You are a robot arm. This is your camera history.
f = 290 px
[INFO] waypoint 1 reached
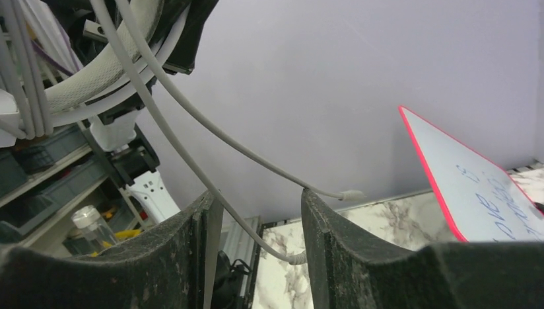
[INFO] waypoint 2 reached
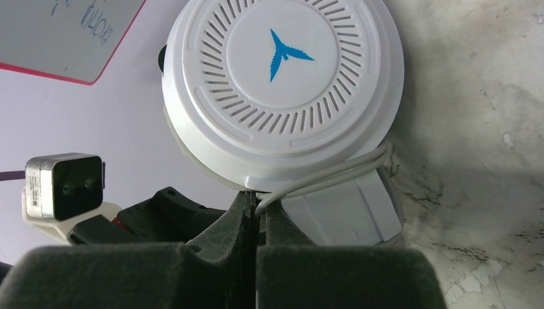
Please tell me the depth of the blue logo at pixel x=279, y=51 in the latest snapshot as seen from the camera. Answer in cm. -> approximately 11.1 centimetres
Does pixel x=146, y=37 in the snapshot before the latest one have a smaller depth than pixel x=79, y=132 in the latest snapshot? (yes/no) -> yes
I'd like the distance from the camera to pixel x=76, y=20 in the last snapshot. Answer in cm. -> approximately 32.3 centimetres
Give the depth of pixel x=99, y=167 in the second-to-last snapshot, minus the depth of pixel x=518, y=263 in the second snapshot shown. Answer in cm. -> 238.1 centimetres
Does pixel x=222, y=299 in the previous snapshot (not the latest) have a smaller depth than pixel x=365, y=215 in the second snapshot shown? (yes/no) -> no
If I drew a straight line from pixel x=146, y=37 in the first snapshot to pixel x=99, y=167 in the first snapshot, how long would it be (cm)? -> approximately 271.2 centimetres
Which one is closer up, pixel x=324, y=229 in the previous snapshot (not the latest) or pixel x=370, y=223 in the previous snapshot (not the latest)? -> pixel x=324, y=229 in the previous snapshot (not the latest)
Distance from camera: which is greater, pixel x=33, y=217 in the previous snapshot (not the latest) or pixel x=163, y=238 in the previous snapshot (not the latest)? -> pixel x=33, y=217 in the previous snapshot (not the latest)
